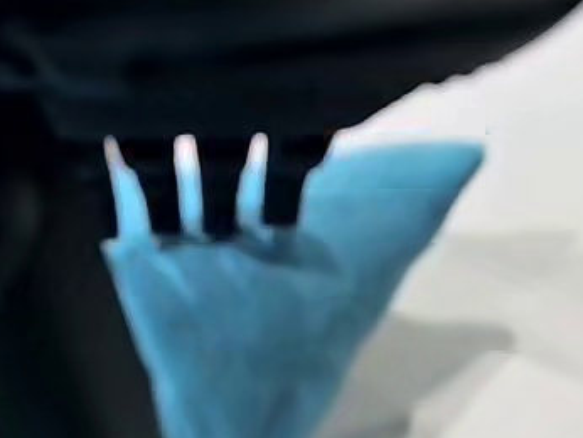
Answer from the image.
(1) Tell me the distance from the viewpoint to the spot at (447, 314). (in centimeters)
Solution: About 30.1 centimeters.
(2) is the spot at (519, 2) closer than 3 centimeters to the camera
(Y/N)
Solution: N.
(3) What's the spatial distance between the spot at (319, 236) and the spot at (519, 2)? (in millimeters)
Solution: About 136 millimeters.
